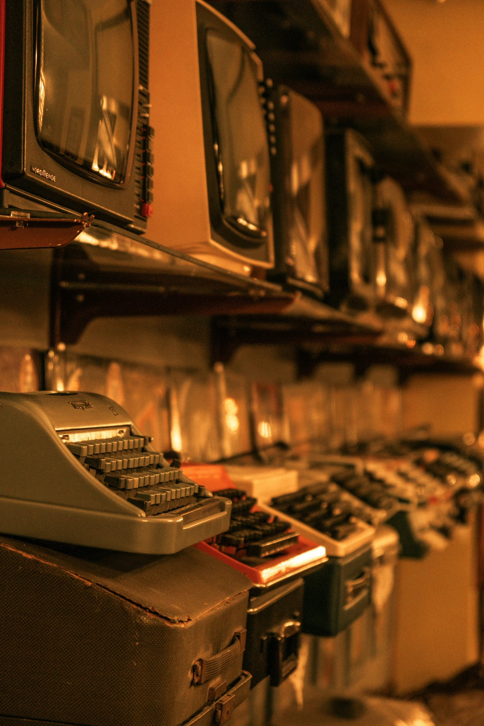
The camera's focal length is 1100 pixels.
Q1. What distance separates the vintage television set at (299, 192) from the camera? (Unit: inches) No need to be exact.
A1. 65 in

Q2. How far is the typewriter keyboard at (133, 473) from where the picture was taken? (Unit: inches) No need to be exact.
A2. 41 in

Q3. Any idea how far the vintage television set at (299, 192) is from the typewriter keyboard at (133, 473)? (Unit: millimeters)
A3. 719 mm

